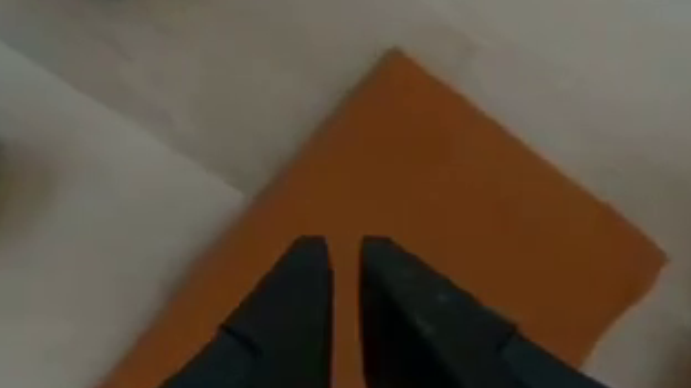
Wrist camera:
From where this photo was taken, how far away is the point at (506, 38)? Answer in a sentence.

I'd estimate 26 cm.

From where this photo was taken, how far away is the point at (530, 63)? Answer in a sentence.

I'd estimate 27 cm.

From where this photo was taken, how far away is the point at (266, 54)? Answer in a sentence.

I'd estimate 25 cm.

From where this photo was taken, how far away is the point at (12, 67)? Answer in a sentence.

I'd estimate 23 cm.

